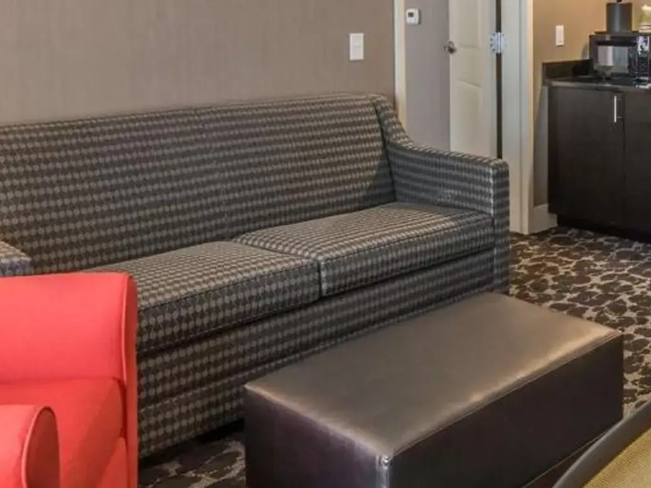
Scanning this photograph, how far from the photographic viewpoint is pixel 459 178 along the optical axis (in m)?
4.20

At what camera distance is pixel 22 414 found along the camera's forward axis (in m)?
1.64

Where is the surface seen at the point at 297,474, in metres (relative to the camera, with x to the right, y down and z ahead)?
(-0.06, 0.52, 2.45)

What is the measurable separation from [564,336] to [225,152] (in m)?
1.76

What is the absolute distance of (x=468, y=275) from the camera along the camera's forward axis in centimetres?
405

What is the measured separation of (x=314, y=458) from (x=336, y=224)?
5.65 ft

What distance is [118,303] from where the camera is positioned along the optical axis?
8.08 ft

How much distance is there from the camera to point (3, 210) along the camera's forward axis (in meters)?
3.55

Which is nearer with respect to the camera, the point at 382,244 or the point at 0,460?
the point at 0,460

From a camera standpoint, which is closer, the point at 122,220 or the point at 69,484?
the point at 69,484

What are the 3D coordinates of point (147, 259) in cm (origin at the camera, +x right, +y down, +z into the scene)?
(-55, 5, 364)

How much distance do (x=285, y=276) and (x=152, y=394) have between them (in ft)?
1.82

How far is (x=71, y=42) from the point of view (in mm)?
3963

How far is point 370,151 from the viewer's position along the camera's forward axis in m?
4.49

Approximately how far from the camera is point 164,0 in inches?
164

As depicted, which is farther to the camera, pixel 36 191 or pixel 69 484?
pixel 36 191

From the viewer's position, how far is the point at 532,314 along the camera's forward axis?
2.87 m

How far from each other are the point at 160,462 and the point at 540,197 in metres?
3.31

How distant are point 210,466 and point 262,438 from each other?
675 millimetres

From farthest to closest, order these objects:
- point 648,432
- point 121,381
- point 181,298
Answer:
1. point 181,298
2. point 121,381
3. point 648,432

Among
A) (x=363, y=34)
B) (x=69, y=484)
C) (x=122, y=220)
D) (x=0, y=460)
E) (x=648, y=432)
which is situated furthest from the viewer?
(x=363, y=34)

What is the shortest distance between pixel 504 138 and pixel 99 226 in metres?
2.82

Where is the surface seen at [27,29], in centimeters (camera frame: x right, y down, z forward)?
(-95, -70, 387)
